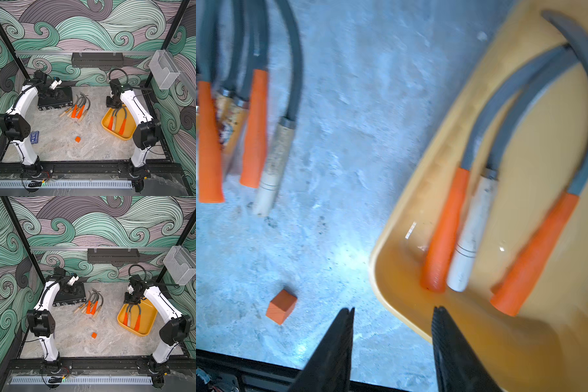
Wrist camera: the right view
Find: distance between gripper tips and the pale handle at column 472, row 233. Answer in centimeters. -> 17.0
